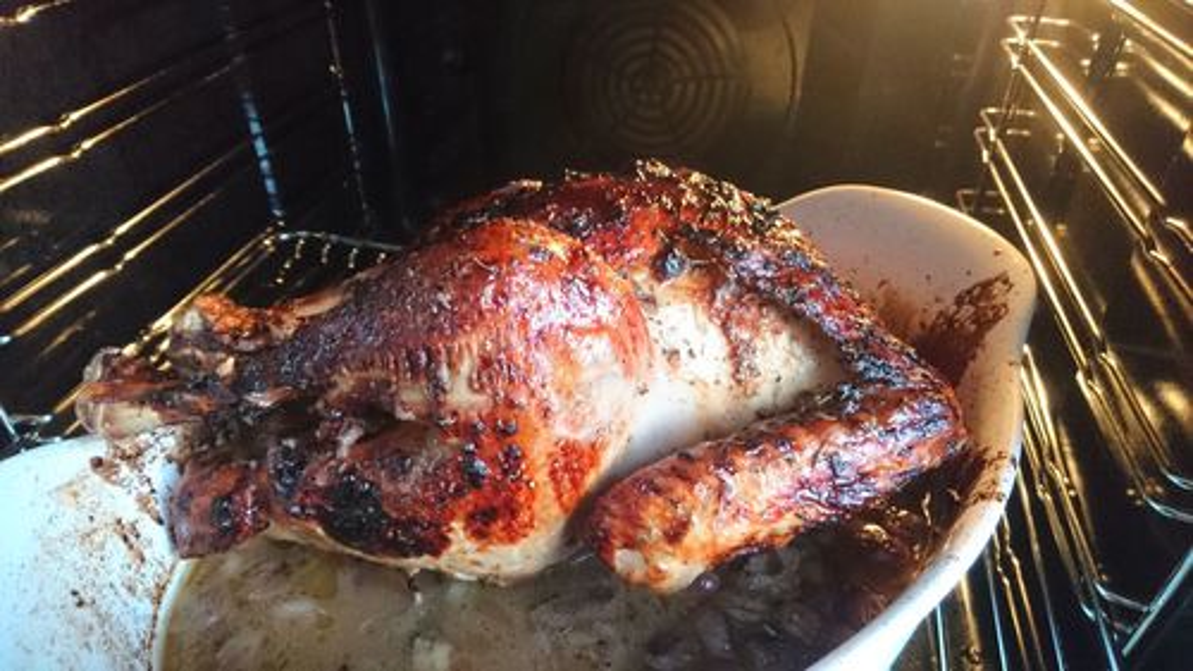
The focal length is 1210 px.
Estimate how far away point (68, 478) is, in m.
0.55
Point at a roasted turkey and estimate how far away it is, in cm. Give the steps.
Position in the image: (542, 392)
Edge pixels: (84, 421), (929, 371)
Size in the image = √((929 − 84)² + (421 − 371)²) = 846 px
True size ≈ 37.0 cm
Distance = focal length × true size / size in the image = 1210 × 37.0 / 846 = 52.9 cm
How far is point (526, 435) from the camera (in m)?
0.51
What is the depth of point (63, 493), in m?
0.55
